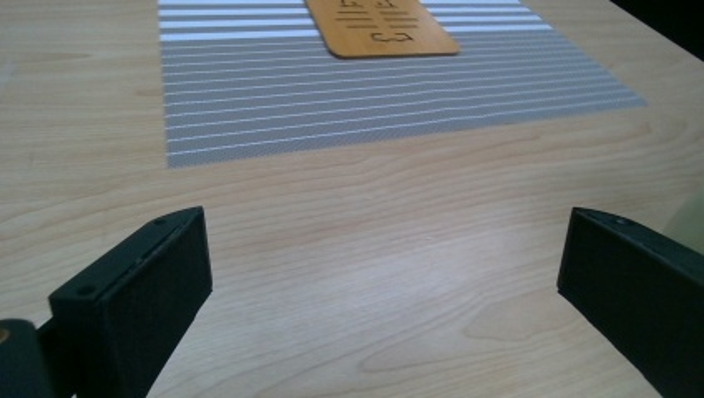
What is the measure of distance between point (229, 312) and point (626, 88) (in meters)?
0.443

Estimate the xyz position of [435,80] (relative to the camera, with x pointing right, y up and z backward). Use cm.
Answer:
(7.8, 11.1, -33.4)

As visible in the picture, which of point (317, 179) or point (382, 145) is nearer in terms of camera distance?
point (317, 179)

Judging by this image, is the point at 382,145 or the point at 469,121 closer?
the point at 382,145

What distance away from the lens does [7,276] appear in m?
0.173

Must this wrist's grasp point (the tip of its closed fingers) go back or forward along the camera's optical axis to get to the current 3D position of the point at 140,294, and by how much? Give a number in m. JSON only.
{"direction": "back", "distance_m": 0.051}

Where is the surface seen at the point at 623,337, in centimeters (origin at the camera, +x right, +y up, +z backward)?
(5.5, -2.8, -7.2)

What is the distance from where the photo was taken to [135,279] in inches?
2.40

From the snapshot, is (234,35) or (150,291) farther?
(234,35)

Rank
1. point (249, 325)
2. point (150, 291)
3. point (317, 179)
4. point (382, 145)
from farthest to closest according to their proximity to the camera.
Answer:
point (382, 145) → point (317, 179) → point (249, 325) → point (150, 291)

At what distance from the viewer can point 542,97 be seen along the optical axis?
345 mm

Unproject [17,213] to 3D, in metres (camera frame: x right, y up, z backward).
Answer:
(-0.182, -0.007, -0.194)

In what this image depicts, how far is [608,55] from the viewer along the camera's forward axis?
0.424m

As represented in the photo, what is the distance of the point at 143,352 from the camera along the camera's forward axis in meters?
0.063

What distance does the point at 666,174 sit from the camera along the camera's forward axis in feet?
0.988

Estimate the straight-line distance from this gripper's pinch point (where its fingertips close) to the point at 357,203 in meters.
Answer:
0.120

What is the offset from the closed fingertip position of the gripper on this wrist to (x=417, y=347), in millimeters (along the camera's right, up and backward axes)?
(24, -68, -69)

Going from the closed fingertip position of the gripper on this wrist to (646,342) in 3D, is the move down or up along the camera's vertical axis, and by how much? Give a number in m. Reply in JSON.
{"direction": "down", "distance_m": 0.020}

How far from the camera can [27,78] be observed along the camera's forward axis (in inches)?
10.18

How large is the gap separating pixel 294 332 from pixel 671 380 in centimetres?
14.7

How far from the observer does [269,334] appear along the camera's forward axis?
0.576 feet

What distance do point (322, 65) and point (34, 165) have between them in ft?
0.723

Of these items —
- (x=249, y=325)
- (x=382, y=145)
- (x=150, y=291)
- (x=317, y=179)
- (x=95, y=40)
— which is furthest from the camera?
(x=95, y=40)

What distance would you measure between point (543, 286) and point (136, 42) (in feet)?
1.188

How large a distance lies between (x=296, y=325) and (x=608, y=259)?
0.142 m

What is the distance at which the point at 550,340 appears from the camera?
196mm

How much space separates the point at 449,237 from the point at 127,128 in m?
0.227
